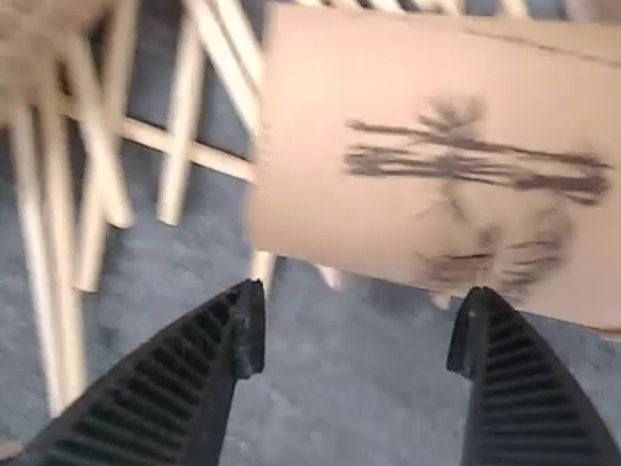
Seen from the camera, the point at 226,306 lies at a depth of 12.4 centimetres.
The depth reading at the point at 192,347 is 11.0 centimetres.
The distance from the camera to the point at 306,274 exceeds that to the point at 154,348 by 8.3 centimetres.
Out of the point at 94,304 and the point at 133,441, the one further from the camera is the point at 94,304.
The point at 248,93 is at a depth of 16.4 centimetres.
